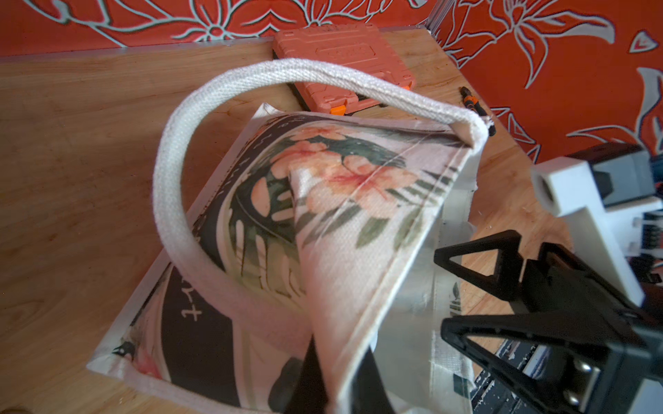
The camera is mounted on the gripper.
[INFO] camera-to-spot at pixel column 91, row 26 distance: 37 centimetres
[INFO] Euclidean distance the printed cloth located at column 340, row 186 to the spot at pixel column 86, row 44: 56 centimetres
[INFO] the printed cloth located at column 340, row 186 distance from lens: 10 centimetres
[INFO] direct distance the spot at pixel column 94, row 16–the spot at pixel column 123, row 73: 9 centimetres
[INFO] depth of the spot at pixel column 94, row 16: 36 centimetres
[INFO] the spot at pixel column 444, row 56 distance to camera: 72 centimetres
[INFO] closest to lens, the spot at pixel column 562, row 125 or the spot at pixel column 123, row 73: the spot at pixel column 123, row 73
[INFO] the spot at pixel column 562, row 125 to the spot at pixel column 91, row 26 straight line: 104 centimetres
